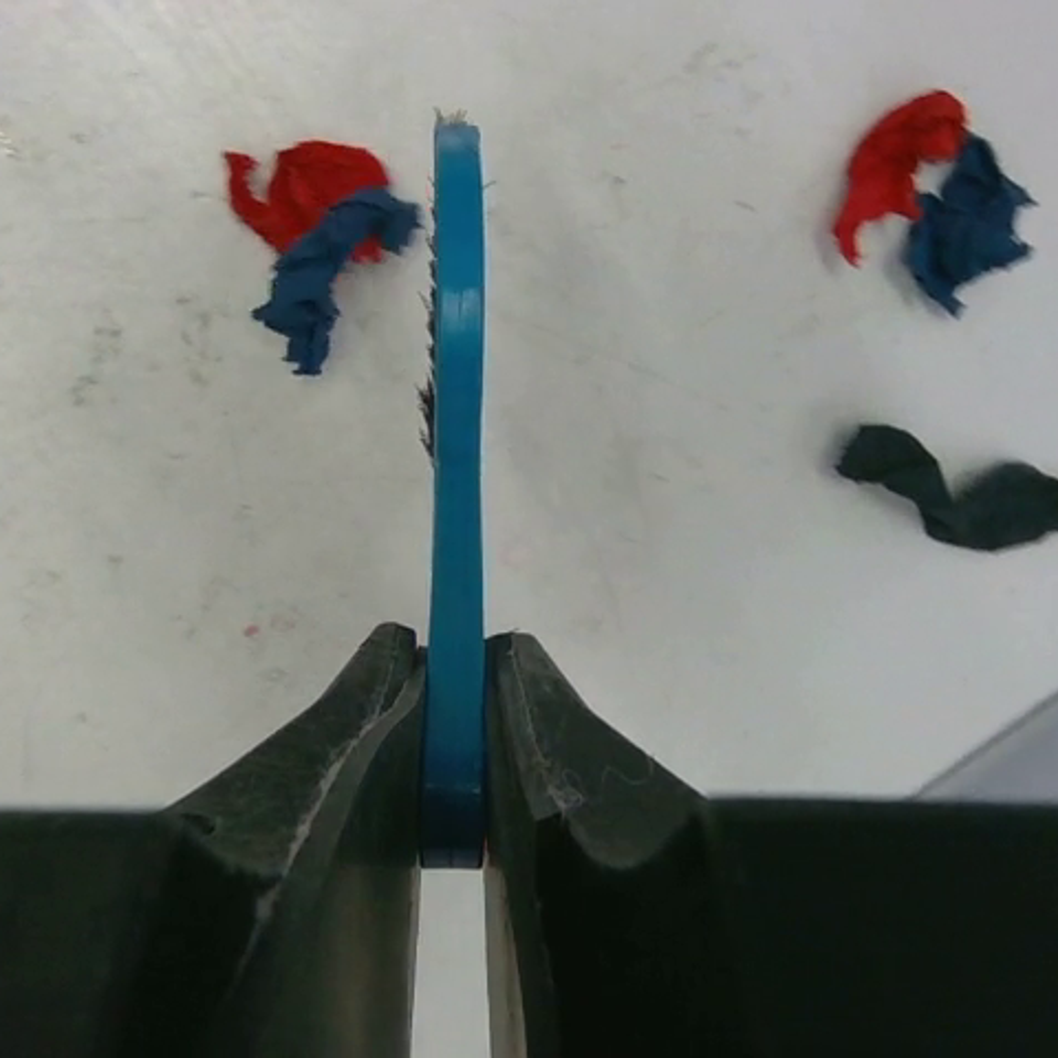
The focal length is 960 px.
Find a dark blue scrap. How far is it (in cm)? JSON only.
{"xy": [300, 314], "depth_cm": 30.4}
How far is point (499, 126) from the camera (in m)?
0.313
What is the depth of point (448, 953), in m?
0.416
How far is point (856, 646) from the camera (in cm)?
41.9
